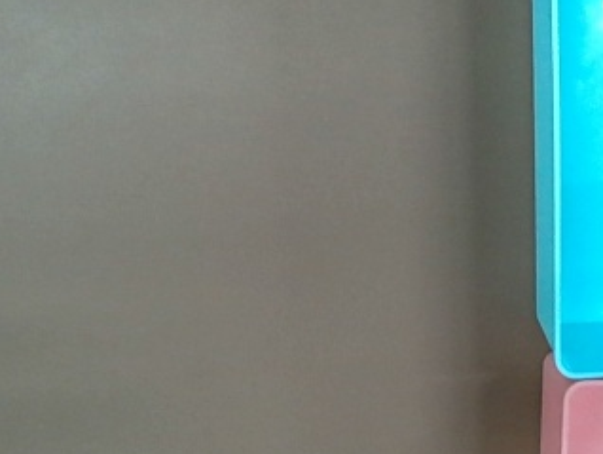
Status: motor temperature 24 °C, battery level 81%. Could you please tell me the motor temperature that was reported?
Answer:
The reported motor temperature is 24 °C.
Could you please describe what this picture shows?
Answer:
The picture shows a mostly empty grey-brown surface, with parts of a bright blue container and a pink container at the right edge.
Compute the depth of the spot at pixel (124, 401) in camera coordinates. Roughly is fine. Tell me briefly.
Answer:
It's roughly 62 cm from the lens.
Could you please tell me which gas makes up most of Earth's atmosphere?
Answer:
Nitrogen makes up most of Earth's atmosphere.
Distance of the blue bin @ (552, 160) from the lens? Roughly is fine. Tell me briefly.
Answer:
I'd say 47 cm.
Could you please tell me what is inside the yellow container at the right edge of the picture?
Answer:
There is no yellow container at the right edge; the containers there are blue and pink.
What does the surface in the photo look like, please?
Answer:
It is a plain, smooth-looking grey-brown surface.
